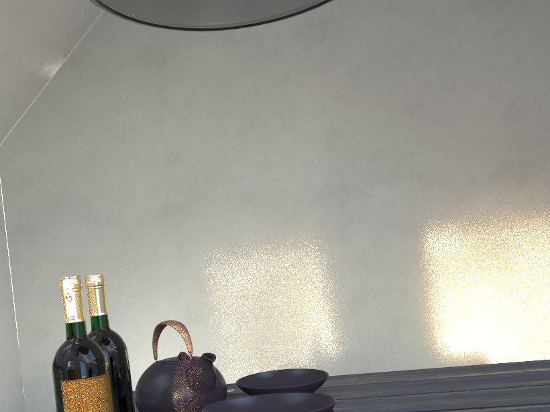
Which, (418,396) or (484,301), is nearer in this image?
(418,396)

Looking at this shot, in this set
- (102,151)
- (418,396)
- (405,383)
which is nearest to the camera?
(418,396)

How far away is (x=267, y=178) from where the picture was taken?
4671mm

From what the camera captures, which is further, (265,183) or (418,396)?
(265,183)

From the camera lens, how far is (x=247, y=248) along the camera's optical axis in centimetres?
463

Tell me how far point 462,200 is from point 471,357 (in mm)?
1169

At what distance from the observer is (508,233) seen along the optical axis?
14.8ft

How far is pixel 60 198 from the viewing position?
15.7 ft

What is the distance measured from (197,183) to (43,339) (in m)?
1.86

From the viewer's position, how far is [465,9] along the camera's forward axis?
468 centimetres

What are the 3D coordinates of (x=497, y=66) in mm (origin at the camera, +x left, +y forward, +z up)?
(-1640, 4630, 1017)

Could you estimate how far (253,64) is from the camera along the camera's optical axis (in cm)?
476

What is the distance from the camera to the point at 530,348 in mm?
4422

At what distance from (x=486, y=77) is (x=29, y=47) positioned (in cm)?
342

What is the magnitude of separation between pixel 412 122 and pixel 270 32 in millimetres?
1303

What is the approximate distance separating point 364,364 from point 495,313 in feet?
3.36

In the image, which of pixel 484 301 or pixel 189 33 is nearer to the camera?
pixel 484 301

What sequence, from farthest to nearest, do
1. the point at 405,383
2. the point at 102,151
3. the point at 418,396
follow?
the point at 102,151
the point at 405,383
the point at 418,396

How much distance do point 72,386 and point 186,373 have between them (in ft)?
1.21

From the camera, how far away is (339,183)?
4631mm

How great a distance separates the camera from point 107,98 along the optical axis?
4.83 meters

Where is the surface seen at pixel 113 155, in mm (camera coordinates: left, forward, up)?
(1328, 4781, 421)

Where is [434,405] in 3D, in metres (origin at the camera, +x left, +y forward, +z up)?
(-0.33, 1.24, -0.42)
